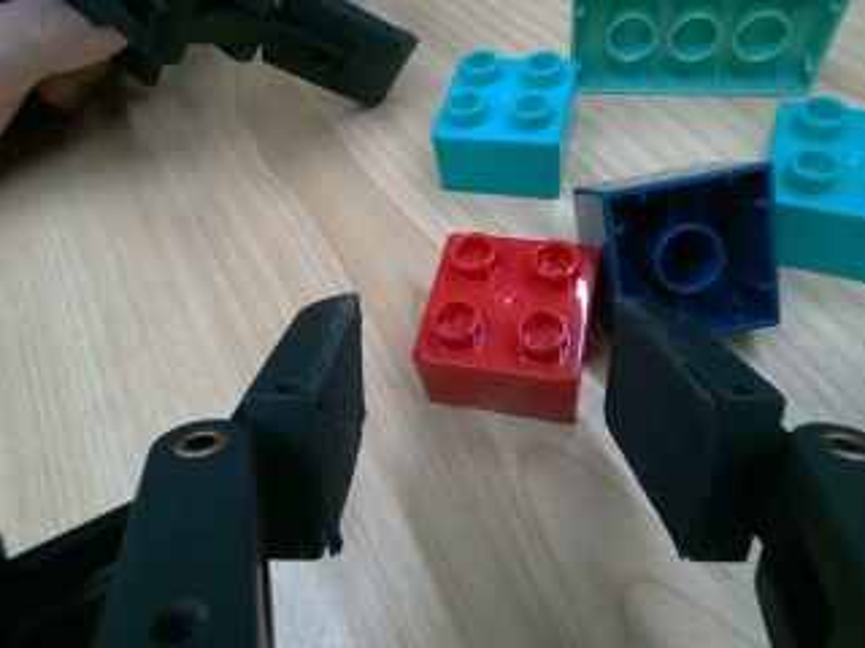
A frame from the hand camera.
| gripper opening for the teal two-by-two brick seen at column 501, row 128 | 3.2cm |
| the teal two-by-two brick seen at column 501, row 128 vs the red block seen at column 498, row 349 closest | the red block |
